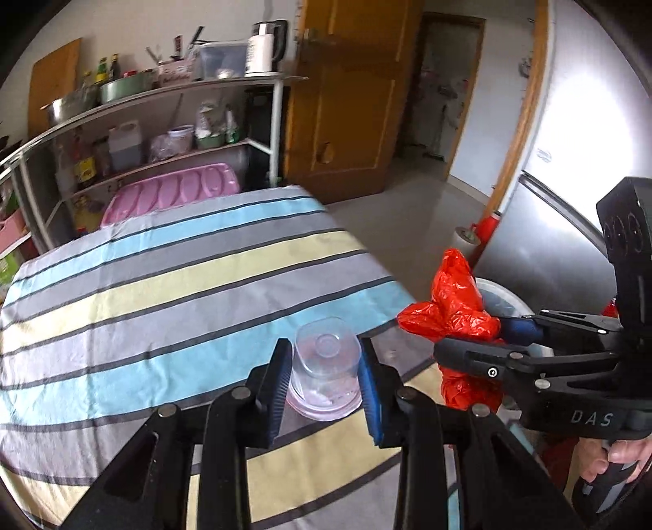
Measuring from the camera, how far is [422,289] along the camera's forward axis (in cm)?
103.3

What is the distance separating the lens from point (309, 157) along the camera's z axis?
3.801 ft

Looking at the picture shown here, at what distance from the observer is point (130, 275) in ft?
0.748

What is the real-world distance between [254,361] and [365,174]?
59.35 inches

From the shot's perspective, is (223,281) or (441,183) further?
(441,183)

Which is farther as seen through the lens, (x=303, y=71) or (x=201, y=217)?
(x=303, y=71)

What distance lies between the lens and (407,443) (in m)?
0.057

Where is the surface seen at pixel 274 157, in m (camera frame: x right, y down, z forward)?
(-0.200, -0.505, 0.935)

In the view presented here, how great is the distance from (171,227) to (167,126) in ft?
3.375

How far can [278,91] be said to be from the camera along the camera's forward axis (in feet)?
2.419

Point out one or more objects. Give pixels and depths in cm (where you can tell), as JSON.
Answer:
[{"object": "clear plastic cup", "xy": [326, 367]}, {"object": "striped table", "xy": [163, 294], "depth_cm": 22.0}]

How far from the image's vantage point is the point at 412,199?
1.705m

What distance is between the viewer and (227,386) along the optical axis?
16.8 cm

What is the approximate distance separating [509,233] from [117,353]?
3.037 ft

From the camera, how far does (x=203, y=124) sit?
85.9 cm

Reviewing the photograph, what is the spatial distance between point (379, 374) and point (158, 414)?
3.18 inches

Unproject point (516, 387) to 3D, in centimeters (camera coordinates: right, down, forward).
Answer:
(8.1, 4.5, 7.4)

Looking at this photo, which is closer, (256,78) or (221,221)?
(221,221)
